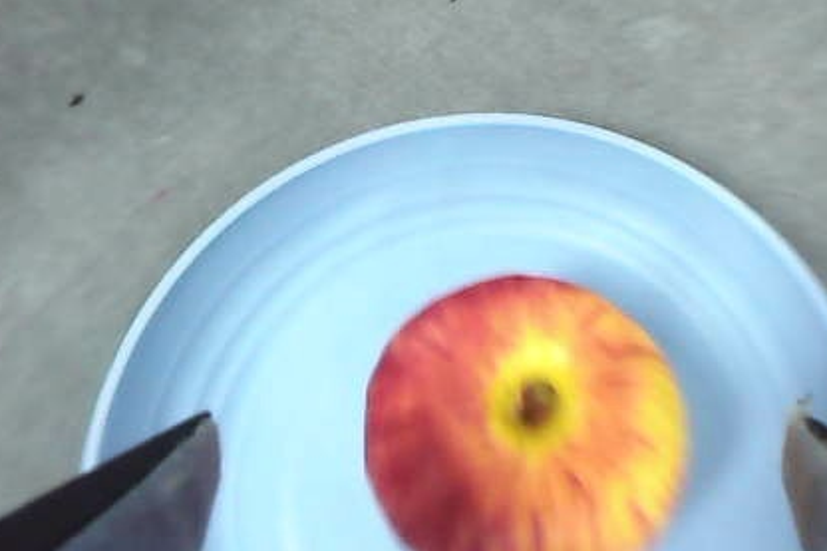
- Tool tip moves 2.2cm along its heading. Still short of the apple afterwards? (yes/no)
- yes
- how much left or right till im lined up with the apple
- right by 0.4cm
